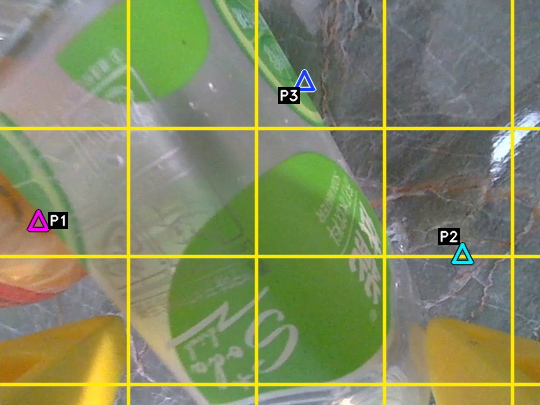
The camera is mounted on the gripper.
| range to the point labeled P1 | 8 cm. |
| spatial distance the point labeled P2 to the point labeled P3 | 7 cm. |
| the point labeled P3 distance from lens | 10 cm. |
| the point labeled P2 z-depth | 11 cm. |
